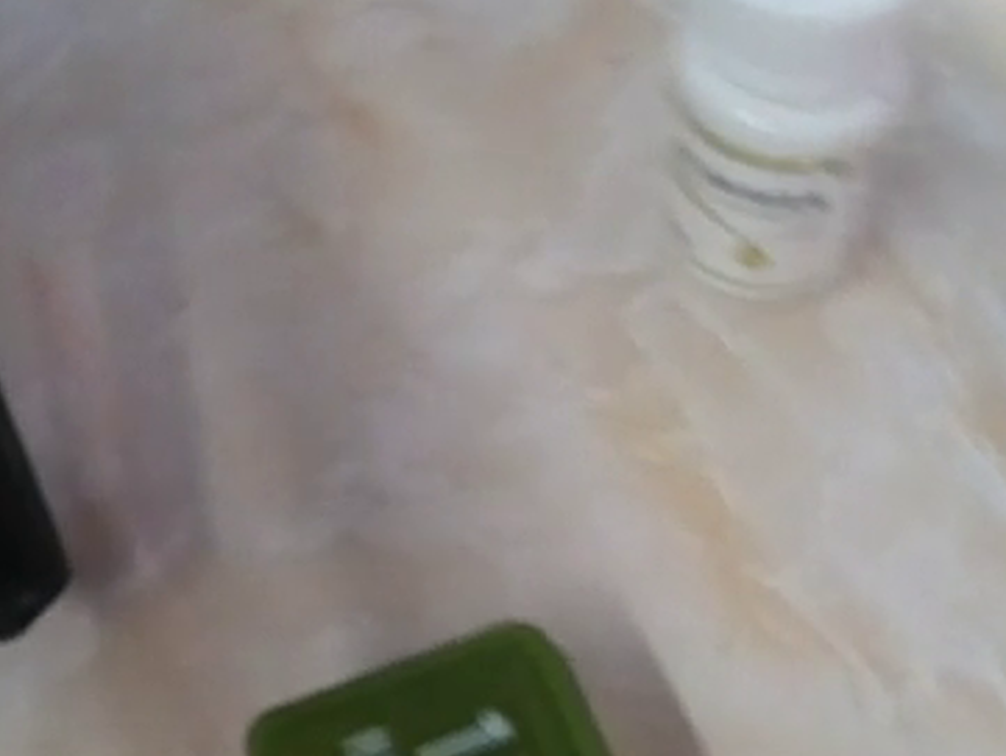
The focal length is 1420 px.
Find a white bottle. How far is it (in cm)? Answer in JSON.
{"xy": [792, 40], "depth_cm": 17.6}
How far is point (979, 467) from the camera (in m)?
0.207
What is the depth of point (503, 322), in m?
0.226
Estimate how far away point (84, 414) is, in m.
0.224
